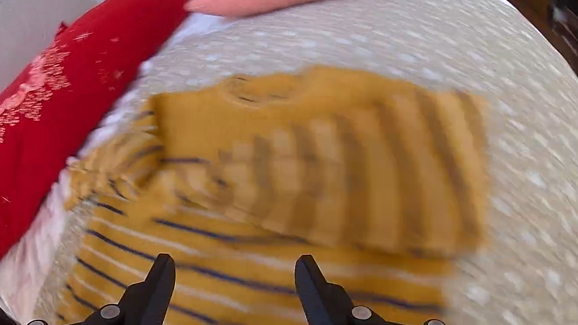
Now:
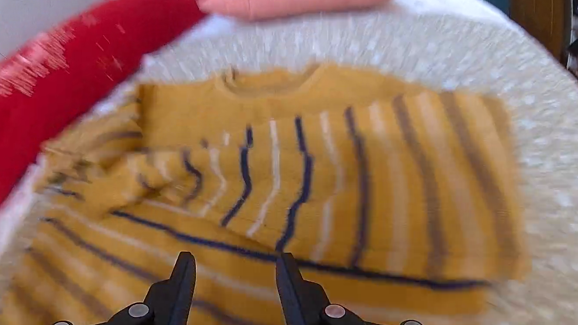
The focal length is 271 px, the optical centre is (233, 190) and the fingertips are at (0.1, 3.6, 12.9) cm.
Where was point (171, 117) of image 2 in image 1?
[186, 127]
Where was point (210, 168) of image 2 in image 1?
[236, 178]
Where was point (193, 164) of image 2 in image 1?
[222, 176]
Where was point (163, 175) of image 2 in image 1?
[197, 189]
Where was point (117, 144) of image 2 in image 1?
[146, 161]
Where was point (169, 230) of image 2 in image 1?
[211, 234]
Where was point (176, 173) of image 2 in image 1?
[209, 187]
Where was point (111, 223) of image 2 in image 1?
[156, 232]
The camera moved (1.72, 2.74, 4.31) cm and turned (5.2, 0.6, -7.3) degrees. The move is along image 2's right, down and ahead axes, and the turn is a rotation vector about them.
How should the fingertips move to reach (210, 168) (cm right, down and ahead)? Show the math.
Match in image 1: (236, 178)
Lens distortion: small
Without the rotation = (236, 178) rotated by (-5.2, -0.6, 7.3) degrees = (233, 203)
Parallax in y = 203 - 168 = 35 px
Pixels from centre = 203 - 190 = 13 px
Depth = (focal length · move down - pixels from centre · move ahead) / parallax = (271 · 2.74 - 13 · 4.31) / 35 = (742.54 - 56.03) / 35 = 686.51 / 35 = 19.6 cm
Right of the camera = (x - centre x) · depth / focal length = (210 - 233) · 19.6 / 271 = -1.7 cm
Down from the camera = (y - centre y) · depth / focal length = (168 - 190) · 19.6 / 271 = -1.6 cm
Offset = (right, down, depth) - fingertips = (-1.7, -1.6, 19.6) - (0.1, 3.6, 12.9) = (-1.8, -5.2, 6.7) cm
Between the fingers? no
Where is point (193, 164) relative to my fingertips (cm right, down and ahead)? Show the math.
Match in image 1: (222, 176)
Lens distortion: small
Without the rotation = (222, 176) rotated by (-5.2, -0.6, 7.3) degrees = (219, 199)
Parallax in y = 199 - 164 = 35 px
Pixels from centre = 199 - 190 = 9 px
Depth = (focal length · move down - pixels from centre · move ahead) / parallax = (271 · 2.74 - 9 · 4.31) / 35 = (742.54 - 38.79) / 35 = 703.75 / 35 = 20.1 cm
Right of the camera = (x - centre x) · depth / focal length = (193 - 233) · 20.1 / 271 = -3.0 cm
Down from the camera = (y - centre y) · depth / focal length = (164 - 190) · 20.1 / 271 = -1.9 cm
Offset = (right, down, depth) - fingertips = (-3.0, -1.9, 20.1) - (0.1, 3.6, 12.9) = (-3.1, -5.5, 7.2) cm
Between the fingers? no
